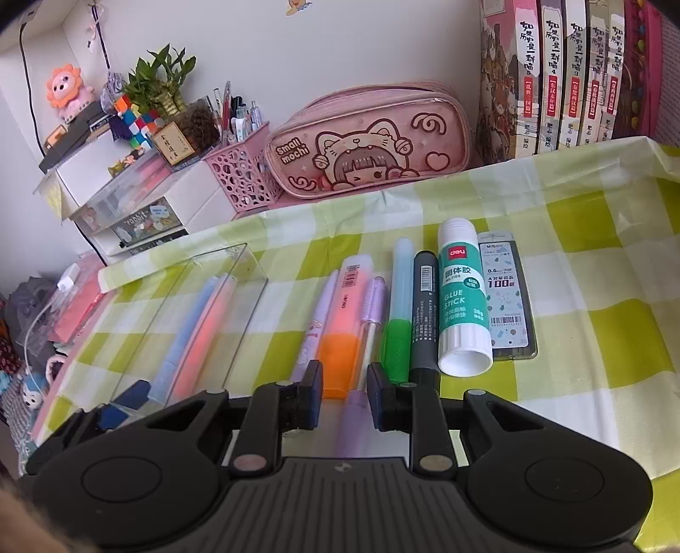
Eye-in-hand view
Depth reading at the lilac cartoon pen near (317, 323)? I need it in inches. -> 8.3 inches
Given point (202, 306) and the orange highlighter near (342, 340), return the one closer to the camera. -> The orange highlighter near (342, 340)
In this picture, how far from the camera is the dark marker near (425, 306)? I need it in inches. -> 7.3 inches
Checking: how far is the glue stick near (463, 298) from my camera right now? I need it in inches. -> 6.6 inches
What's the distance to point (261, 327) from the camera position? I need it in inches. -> 9.8 inches
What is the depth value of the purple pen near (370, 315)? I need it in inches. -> 7.7 inches
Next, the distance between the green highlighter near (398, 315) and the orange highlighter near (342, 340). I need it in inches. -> 1.4 inches
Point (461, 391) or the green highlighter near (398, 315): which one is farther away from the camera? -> The green highlighter near (398, 315)
